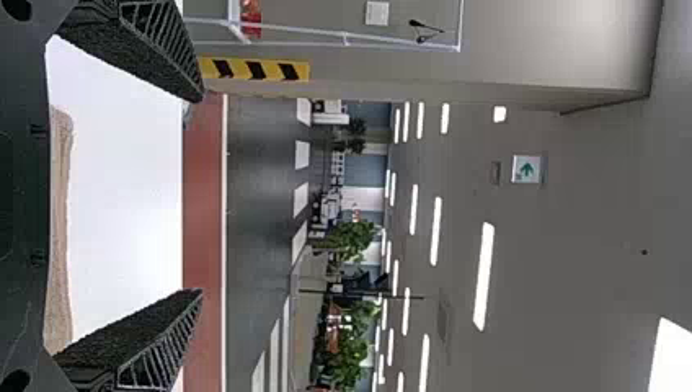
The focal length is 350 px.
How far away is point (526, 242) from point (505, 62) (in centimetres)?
188.1

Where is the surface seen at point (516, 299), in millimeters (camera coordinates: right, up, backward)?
(1608, -993, -3317)

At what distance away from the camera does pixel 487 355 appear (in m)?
3.895

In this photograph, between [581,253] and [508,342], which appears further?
[508,342]

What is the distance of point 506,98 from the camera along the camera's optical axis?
91.83 inches

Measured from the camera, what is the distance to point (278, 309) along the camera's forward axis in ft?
18.606

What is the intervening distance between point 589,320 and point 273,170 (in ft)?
12.670

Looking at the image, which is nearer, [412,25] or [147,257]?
[147,257]

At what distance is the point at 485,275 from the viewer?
4.048 meters

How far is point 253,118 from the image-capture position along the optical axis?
3851mm

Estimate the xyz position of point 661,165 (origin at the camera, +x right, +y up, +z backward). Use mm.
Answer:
(1646, 150, -1825)

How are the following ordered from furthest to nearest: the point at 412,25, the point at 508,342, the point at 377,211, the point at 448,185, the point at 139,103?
the point at 377,211 > the point at 448,185 > the point at 508,342 > the point at 412,25 > the point at 139,103

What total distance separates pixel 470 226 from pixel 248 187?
288.1cm

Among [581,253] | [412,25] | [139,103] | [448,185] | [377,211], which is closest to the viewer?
[139,103]

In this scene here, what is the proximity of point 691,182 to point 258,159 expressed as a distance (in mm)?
3644

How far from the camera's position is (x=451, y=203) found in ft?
18.566

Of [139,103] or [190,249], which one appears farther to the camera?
[190,249]

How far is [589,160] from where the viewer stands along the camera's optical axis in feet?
7.836

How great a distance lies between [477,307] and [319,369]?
24.789 feet

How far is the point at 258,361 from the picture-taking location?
14.936 ft

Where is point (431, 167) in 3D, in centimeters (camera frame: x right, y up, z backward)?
(174.5, 55.3, -721.8)

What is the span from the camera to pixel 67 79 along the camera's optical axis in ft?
1.133

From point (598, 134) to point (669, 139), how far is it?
539 mm
